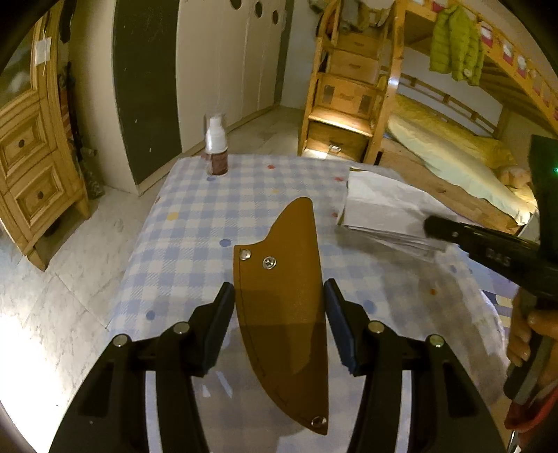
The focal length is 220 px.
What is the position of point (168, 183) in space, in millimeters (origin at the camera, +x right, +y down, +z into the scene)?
(-173, -82, 300)

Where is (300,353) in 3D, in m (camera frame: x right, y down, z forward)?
(0.012, 0.062, 0.101)

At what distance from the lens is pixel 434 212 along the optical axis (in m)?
0.167

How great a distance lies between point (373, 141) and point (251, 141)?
83.5 cm

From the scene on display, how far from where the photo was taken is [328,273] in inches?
8.08

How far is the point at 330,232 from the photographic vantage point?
0.808 feet

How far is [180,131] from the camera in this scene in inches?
40.02

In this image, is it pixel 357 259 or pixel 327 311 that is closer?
pixel 327 311

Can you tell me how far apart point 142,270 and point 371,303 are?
0.228 meters

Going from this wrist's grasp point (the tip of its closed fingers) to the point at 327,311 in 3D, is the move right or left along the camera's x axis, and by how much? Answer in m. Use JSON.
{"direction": "right", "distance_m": 0.027}

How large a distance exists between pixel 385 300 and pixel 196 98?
1.328 metres

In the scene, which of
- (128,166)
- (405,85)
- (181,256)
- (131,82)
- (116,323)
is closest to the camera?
(116,323)

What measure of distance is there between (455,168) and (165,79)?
1.688m

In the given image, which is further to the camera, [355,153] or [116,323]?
[355,153]

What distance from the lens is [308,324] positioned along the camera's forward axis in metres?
0.108

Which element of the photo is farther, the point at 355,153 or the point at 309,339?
the point at 355,153

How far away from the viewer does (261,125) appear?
1707 mm

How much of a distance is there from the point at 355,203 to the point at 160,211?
0.765ft

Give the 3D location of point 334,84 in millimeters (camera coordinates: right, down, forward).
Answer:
(401, -1068, 1208)

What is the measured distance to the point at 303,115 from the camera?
2122mm

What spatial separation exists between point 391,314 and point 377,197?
114mm

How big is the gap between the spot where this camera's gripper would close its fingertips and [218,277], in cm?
8.1

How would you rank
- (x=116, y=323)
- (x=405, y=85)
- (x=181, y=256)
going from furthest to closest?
(x=405, y=85), (x=181, y=256), (x=116, y=323)

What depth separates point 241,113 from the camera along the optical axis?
62.69 inches

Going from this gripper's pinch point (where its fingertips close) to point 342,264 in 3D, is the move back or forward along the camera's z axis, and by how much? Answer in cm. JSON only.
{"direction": "forward", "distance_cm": 8.4}

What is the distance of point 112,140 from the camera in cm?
69.1

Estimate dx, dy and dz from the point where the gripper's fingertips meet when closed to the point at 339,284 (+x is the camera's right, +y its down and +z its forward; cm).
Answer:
(5.9, 1.2, 6.6)
